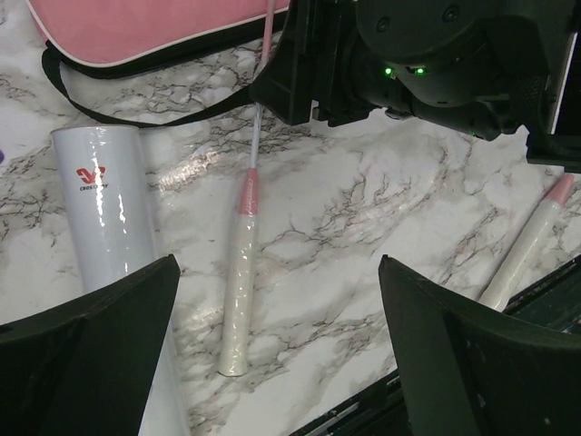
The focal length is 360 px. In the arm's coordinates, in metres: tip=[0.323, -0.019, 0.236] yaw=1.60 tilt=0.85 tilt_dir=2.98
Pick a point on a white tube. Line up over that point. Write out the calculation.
White tube: pixel (104, 209)
Spot straight below the gripper: (242, 232)
Error right in the picture ~ -0.110 m
Error up in the picture ~ 0.023 m
Picture right, in the arm's axes = (cos(yaw), sin(yaw)) = (cos(1.60), sin(1.60)) = (-0.029, 1.000)
Picture up, in the arm's axes = (-sin(yaw), cos(yaw)) = (-1.000, -0.029)
Move = error right * picture right + error up * picture up = -0.110 * (-0.029, 1.000) + 0.023 * (-1.000, -0.029) = (-0.020, -0.111) m
New position = tip + move = (0.323, -0.019) + (-0.020, -0.111) = (0.303, -0.130) m
Length of the move = sqrt((-0.020)**2 + (-0.111)**2) = 0.113 m
Already lined up (within 0.02 m)? 0.113 >= 0.02, so no
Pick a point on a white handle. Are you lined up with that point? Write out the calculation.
White handle: pixel (238, 291)
Spot straight below the gripper: (242, 232)
Error right in the picture ~ -0.005 m
Error up in the picture ~ -0.058 m
Picture right, in the arm's axes = (cos(yaw), sin(yaw)) = (cos(1.60), sin(1.60)) = (-0.029, 1.000)
Picture up, in the arm's axes = (-sin(yaw), cos(yaw)) = (-1.000, -0.029)
Move = error right * picture right + error up * picture up = -0.005 * (-0.029, 1.000) + (-0.058) * (-1.000, -0.029) = (0.058, -0.003) m
New position = tip + move = (0.323, -0.019) + (0.058, -0.003) = (0.381, -0.022) m
Length of the move = sqrt(0.058**2 + (-0.003)**2) = 0.058 m
Lined up (within 0.02 m)? 0.058 >= 0.02, so no
